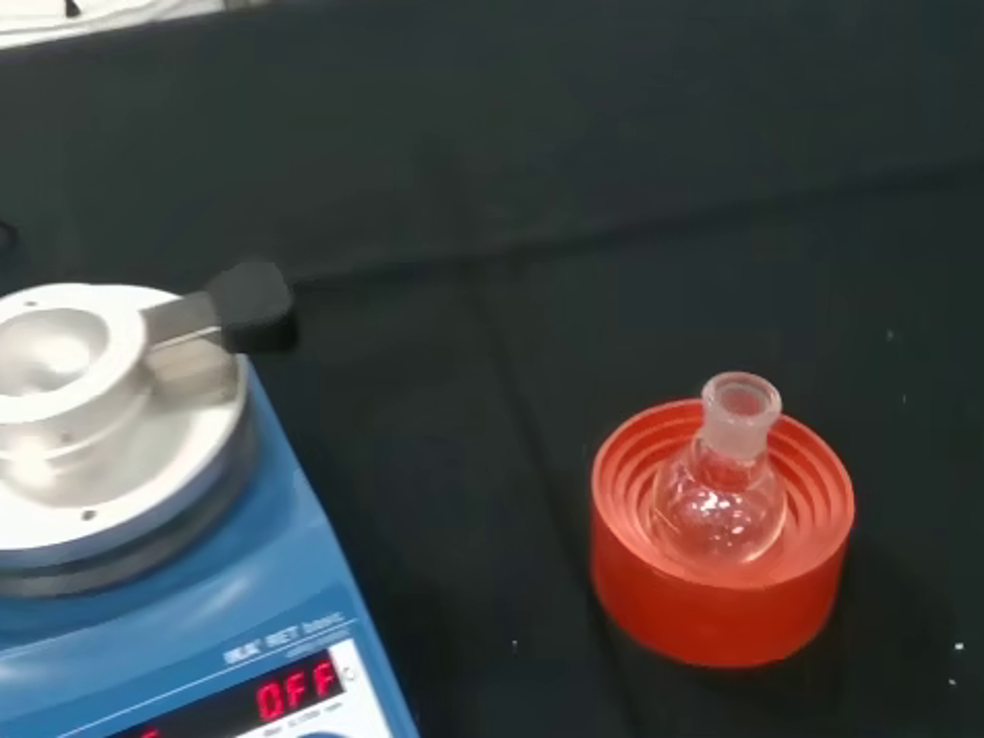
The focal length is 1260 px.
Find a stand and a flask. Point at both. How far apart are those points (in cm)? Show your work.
Stand: pixel (712, 623), depth: about 45.9 cm
Flask: pixel (724, 499), depth: about 46.4 cm
Offset across the image: about 4.5 cm
Depth offset = 46.4 - 45.9 = 0.5 cm
Distance = sqrt(offset across the image^2 + depth offset^2) = sqrt(4.5^2 + 0.5^2) = 4.5 cm
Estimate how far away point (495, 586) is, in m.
0.515
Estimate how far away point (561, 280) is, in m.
0.656
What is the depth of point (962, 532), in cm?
51.2
